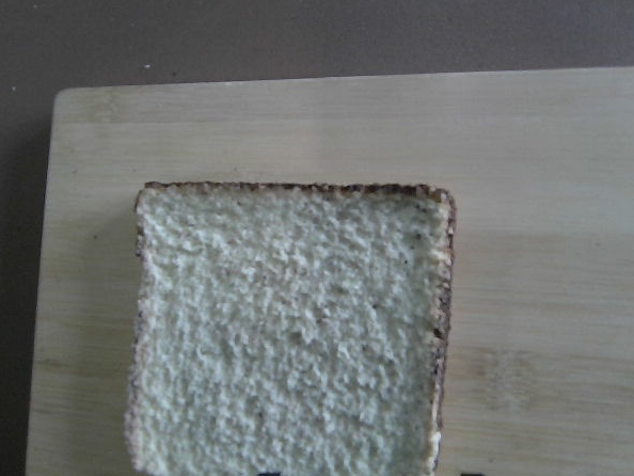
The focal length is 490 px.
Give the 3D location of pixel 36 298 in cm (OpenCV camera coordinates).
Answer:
(-12.1, 2.6, 21.6)

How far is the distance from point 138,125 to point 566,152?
0.159m

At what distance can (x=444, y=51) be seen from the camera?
180 millimetres

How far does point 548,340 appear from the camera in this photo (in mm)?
154

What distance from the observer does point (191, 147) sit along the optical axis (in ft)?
0.628

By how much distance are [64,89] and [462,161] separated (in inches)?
6.96

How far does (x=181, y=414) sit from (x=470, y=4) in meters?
0.179

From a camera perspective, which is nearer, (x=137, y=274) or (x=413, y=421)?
(x=413, y=421)

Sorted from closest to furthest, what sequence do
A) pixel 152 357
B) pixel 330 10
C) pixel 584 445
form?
pixel 584 445, pixel 152 357, pixel 330 10

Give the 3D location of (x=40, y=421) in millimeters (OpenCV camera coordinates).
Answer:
(-107, 71, 193)

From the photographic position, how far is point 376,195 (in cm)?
15.9

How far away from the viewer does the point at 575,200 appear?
6.17 inches

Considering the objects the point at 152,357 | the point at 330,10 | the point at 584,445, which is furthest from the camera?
the point at 330,10

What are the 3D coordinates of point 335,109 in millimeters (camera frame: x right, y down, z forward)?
(7, -47, 179)

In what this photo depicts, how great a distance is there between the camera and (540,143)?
161 mm

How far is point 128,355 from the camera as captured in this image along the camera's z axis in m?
0.189

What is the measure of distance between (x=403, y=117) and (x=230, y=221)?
71 millimetres

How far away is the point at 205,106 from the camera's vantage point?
0.630 ft

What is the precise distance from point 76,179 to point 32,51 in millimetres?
75

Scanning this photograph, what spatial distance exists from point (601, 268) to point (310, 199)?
0.095 meters

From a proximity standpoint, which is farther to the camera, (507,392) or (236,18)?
(236,18)

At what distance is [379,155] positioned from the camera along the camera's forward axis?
0.569 feet
